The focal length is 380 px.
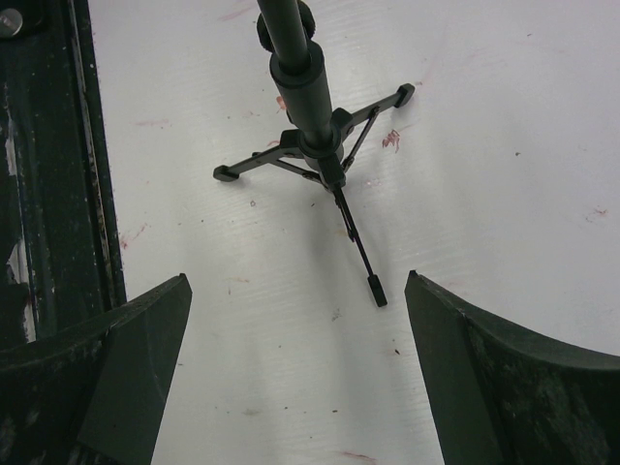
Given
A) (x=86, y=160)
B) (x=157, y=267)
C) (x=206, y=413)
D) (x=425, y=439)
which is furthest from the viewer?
(x=86, y=160)

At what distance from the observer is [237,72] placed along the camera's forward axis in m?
0.317

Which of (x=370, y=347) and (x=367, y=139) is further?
(x=367, y=139)

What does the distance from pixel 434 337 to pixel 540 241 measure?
19.5cm

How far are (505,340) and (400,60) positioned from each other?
0.271m

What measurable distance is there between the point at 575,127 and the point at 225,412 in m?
0.330

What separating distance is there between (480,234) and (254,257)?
0.167m

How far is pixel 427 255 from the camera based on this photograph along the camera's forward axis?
0.275 metres

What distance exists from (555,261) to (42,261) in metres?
0.401

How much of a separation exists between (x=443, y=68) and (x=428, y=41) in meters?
0.026

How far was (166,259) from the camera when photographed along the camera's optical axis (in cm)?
30.3

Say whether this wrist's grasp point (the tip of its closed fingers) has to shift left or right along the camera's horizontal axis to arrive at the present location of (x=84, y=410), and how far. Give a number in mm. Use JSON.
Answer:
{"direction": "left", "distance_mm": 43}

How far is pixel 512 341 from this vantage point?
0.082m

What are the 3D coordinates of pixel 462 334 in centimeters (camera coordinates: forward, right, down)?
(9.5, 3.8, 2.5)

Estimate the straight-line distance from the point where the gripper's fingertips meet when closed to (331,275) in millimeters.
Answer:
135

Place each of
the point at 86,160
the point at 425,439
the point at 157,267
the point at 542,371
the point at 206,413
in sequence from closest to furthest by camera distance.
the point at 542,371 → the point at 425,439 → the point at 206,413 → the point at 157,267 → the point at 86,160

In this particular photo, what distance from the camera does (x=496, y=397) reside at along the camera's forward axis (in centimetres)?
7.9

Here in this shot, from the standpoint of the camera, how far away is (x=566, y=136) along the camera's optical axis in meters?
0.273

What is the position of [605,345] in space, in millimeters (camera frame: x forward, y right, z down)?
(250, 195, 74)

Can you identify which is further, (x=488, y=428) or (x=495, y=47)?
(x=495, y=47)

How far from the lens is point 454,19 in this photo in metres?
0.297

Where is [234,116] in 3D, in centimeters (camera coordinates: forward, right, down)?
(31.2, -6.4, -9.7)

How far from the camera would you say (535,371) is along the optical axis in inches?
2.54

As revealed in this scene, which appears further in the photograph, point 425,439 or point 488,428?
point 425,439

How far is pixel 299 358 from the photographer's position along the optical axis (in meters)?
0.277

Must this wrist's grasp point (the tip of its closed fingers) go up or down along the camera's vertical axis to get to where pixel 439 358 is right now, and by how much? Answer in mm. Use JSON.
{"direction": "down", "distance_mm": 17}

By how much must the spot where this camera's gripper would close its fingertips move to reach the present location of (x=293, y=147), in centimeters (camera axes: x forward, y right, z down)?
(5.2, -0.4, -6.5)
